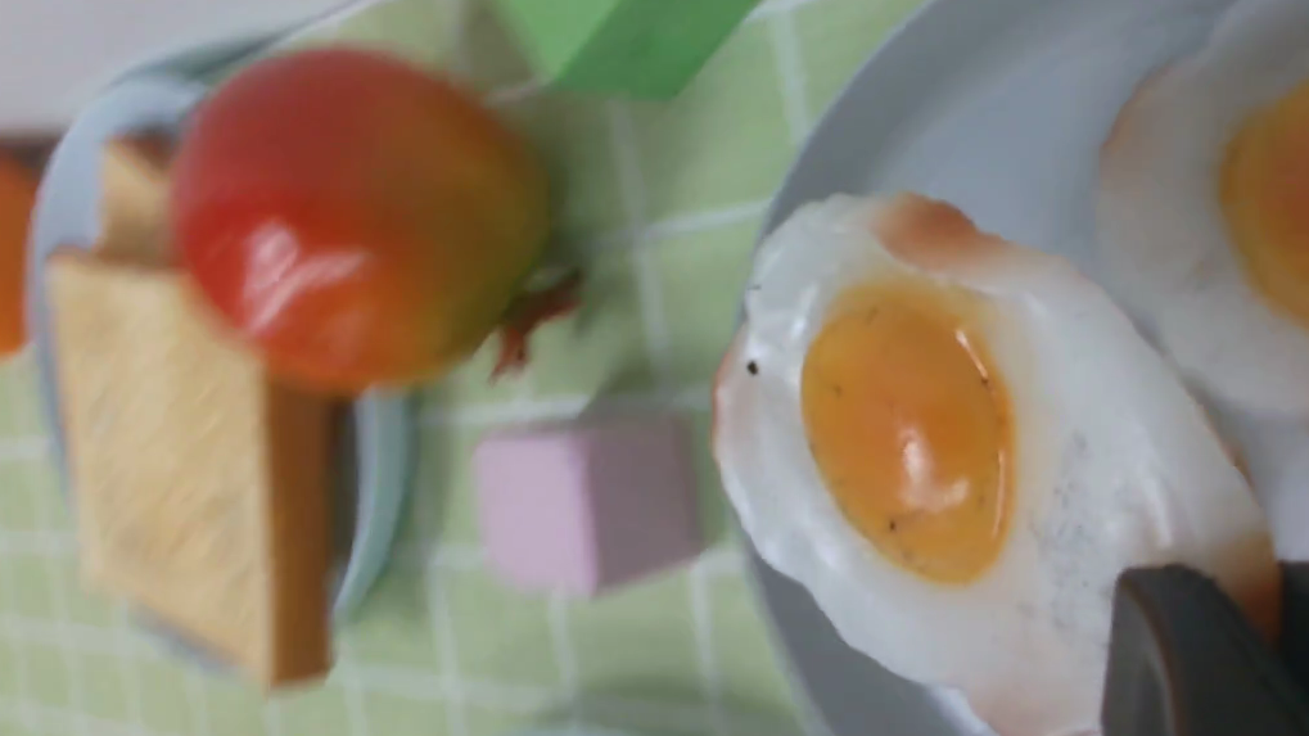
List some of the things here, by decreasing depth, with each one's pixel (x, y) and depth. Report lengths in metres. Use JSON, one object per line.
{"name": "toast slice", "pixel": [134, 170], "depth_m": 0.359}
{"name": "toast slice", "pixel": [201, 486], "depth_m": 0.326}
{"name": "gray plate", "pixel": [375, 447], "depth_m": 0.310}
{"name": "pink block", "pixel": [587, 506], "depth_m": 0.243}

